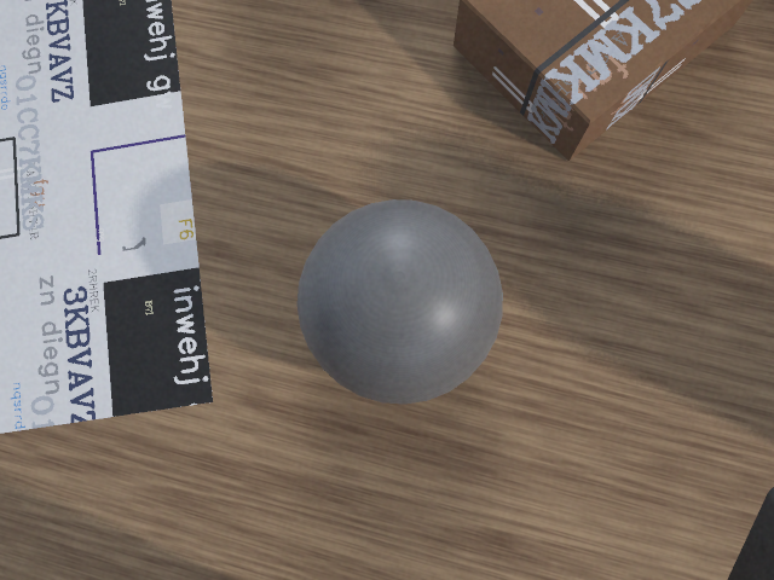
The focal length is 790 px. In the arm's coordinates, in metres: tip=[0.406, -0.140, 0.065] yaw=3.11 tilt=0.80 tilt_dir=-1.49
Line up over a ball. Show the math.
Ball: pixel (399, 301)
Going straight down, the gripper lands at: (355, 498)
Gap right in the picture ≈ 0.013 m
Gap up in the picture ≈ 0.048 m
Picture right, in the arm's axes = (cos(yaw), sin(yaw)) = (cos(3.11), sin(3.11)) = (-1.000, 0.032)
Picture up, in the arm's axes = (-sin(yaw), cos(yaw)) = (-0.032, -1.000)
Move = gap right · picture right + gap up · picture up = 0.013 · (-1.000, 0.032) + 0.048 · (-0.032, -1.000) = (-0.015, -0.048) m
New position = tip + move = (0.406, -0.140) + (-0.015, -0.048) = (0.391, -0.188) m
Length of the move = √((-0.015)² + (-0.048)²) = 0.050 m
Lined up before the move (within 0.02 m)? 0.050 ≥ 0.02, so no
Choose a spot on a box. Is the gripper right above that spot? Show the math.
Box: pixel (585, 56)
Going straight down, the gripper lands at: (355, 498)
Gap right in the picture ≈ 0.068 m
Gap up in the picture ≈ 0.127 m
Picture right, in the arm's axes = (cos(yaw), sin(yaw)) = (cos(3.11), sin(3.11)) = (-1.000, 0.032)
Picture up, in the arm's axes = (-sin(yaw), cos(yaw)) = (-0.032, -1.000)
Move = gap right · picture right + gap up · picture up = 0.068 · (-1.000, 0.032) + 0.127 · (-0.032, -1.000) = (-0.072, -0.125) m
New position = tip + move = (0.406, -0.140) + (-0.072, -0.125) = (0.334, -0.265) m
Length of the move = √((-0.072)² + (-0.125)²) = 0.144 m
Lined up (within 0.02 m)? 0.144 ≥ 0.02, so no
